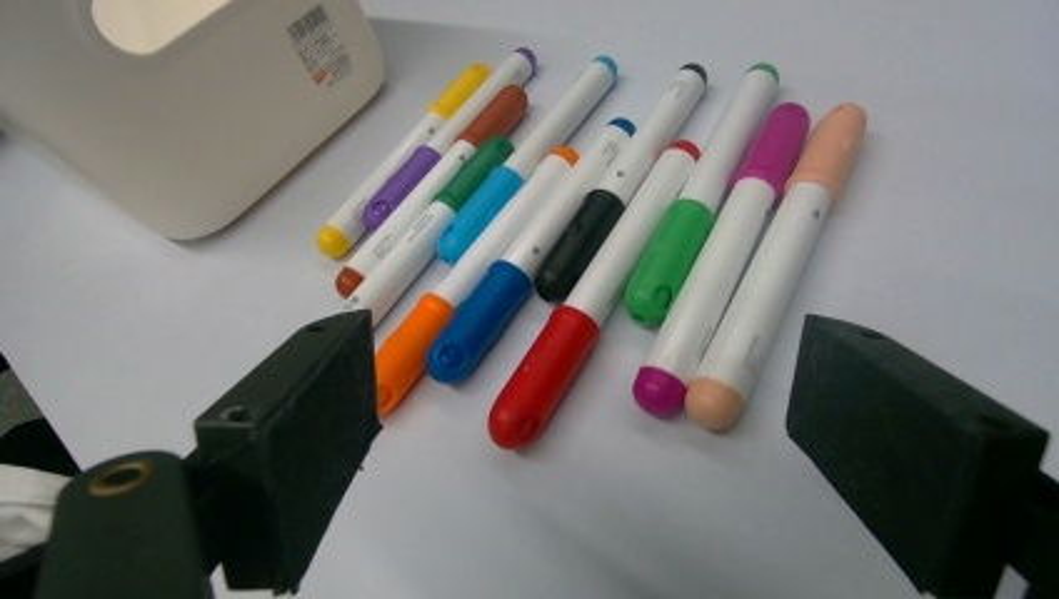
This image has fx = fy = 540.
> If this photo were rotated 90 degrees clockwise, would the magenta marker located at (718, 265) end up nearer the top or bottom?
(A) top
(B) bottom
B
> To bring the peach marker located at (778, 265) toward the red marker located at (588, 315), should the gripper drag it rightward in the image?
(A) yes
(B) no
B
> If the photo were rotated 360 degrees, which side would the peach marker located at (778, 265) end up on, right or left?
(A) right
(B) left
A
